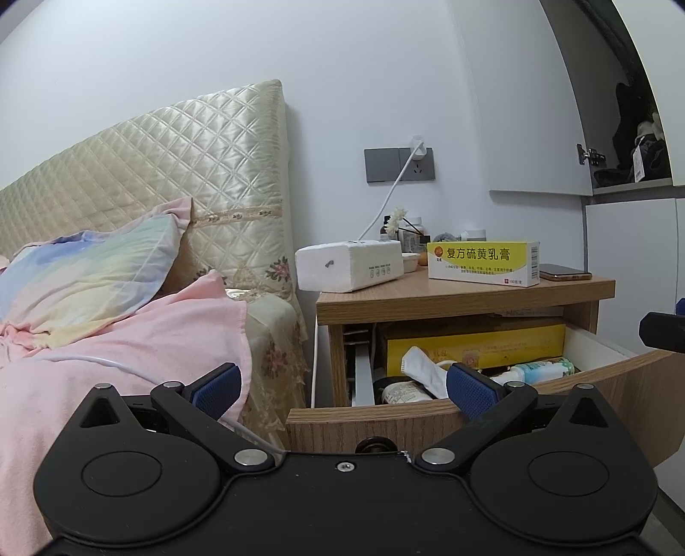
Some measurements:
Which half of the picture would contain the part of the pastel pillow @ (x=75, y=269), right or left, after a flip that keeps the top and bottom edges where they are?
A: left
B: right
B
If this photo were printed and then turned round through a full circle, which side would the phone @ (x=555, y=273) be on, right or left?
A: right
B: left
A
